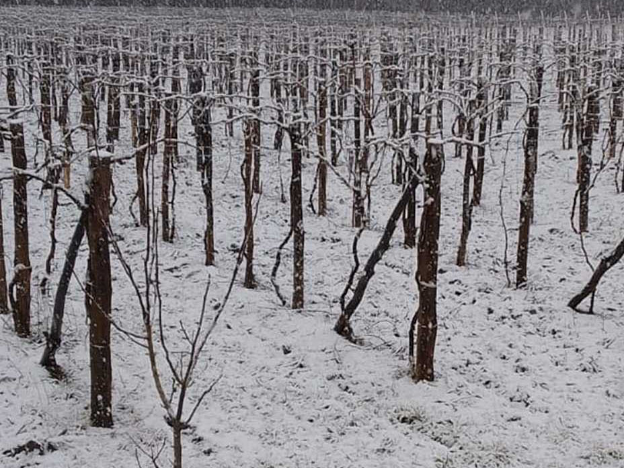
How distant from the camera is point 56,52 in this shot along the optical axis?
1741 cm

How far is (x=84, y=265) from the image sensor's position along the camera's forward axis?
7208mm

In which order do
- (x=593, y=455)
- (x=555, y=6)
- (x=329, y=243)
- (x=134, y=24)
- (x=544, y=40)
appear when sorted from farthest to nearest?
(x=555, y=6) > (x=134, y=24) > (x=544, y=40) > (x=329, y=243) > (x=593, y=455)

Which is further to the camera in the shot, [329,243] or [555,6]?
[555,6]

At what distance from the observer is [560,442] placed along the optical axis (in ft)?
14.9

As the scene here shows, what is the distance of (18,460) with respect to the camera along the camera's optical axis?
4.41 meters

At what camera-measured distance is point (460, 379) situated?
522 centimetres

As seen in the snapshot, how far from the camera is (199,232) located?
26.5 feet

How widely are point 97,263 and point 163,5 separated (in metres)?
38.5

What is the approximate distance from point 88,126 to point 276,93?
6144 mm

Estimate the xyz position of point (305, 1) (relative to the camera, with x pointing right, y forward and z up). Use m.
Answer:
(-0.27, 39.00, 10.69)

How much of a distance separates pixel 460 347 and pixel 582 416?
3.52 feet

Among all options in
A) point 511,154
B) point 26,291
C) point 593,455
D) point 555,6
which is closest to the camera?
point 593,455

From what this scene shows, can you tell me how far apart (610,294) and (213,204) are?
4.04m

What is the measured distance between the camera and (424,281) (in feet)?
16.2

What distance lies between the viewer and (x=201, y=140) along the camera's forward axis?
7.48 m

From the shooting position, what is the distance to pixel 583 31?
21.0 meters

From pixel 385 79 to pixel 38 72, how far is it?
177 inches

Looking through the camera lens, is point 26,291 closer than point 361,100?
Yes

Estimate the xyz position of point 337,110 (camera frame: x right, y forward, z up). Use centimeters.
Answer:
(35, 1137, 166)

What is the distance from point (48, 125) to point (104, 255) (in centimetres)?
625

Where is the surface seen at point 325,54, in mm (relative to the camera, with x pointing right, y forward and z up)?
(266, 15773, 3350)

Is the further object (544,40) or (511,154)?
(544,40)
